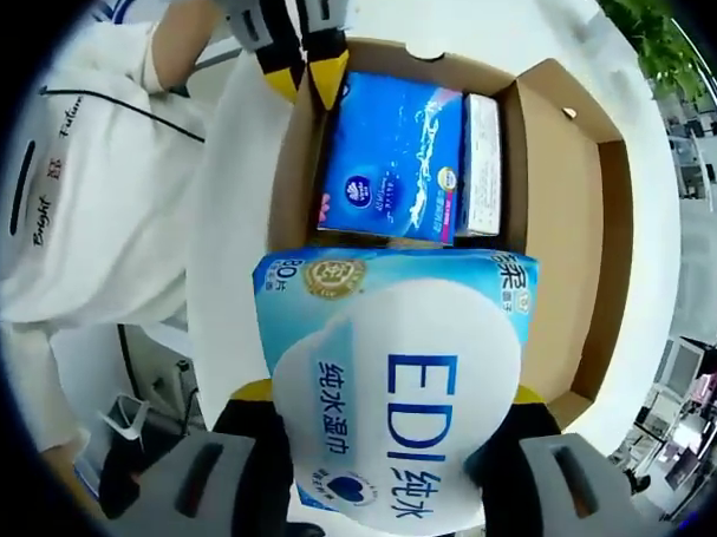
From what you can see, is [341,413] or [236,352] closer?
[341,413]

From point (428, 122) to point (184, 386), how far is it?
1.427 metres

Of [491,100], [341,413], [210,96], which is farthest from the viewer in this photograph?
[210,96]

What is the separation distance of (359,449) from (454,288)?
0.056 meters

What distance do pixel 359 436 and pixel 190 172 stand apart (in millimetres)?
299

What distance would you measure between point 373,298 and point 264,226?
187 mm

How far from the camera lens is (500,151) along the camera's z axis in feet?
0.497

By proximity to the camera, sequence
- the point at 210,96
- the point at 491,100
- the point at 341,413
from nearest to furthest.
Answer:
the point at 341,413, the point at 491,100, the point at 210,96

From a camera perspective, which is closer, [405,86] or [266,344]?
[266,344]

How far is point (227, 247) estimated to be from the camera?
0.722 ft

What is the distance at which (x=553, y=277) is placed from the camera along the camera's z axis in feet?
0.478

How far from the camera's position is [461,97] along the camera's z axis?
6.19 inches

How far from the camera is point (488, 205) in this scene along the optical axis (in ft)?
0.508

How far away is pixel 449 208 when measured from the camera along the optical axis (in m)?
0.163

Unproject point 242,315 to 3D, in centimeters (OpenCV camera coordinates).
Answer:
(-11.6, 4.7, 22.7)

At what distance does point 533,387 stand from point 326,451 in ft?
0.631

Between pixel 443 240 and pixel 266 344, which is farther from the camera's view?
pixel 443 240

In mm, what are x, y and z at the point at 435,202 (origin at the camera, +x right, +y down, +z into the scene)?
(52, -45, 161)

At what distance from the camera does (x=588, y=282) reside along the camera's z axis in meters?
0.165

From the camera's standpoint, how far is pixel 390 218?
160 mm

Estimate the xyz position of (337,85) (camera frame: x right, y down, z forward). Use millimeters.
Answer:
(-17, -125, 137)

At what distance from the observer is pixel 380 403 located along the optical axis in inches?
2.39

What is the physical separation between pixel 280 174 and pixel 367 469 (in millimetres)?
142
